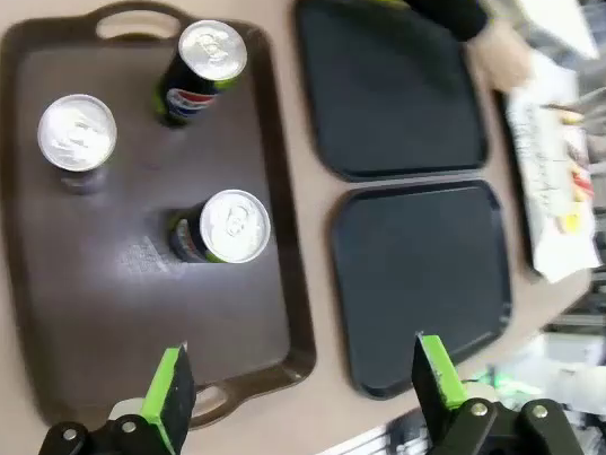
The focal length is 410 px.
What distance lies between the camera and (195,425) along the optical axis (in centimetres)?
34.4

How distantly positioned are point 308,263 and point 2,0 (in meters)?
0.45

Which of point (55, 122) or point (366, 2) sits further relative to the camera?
point (366, 2)

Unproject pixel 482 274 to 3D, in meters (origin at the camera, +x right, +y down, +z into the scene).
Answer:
(0.282, 0.075, 0.599)

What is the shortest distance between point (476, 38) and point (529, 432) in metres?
0.53

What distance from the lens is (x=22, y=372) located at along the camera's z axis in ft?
0.98

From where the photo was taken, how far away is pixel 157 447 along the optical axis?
0.328 ft

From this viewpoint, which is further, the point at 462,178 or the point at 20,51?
the point at 462,178

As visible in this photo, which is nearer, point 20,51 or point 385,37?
point 20,51

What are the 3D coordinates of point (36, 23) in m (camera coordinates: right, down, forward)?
(-0.252, -0.194, 0.295)

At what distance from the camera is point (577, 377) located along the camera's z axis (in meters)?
0.73

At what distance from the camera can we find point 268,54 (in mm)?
420

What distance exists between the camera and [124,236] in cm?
35.5

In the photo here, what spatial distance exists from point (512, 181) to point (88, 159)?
67.1 cm

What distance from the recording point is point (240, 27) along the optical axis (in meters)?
0.41

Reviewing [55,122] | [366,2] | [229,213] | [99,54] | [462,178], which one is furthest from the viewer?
[462,178]

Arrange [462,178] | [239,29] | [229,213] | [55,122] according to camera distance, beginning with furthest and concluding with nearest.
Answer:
[462,178] > [239,29] > [229,213] > [55,122]

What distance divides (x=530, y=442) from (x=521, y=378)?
3.049 feet

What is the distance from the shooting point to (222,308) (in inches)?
15.67

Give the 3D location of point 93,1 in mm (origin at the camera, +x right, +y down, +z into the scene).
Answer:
(-221, -238, 345)

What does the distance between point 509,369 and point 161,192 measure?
2.878 feet

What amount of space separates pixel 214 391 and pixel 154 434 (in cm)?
29.9

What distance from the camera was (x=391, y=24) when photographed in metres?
0.55
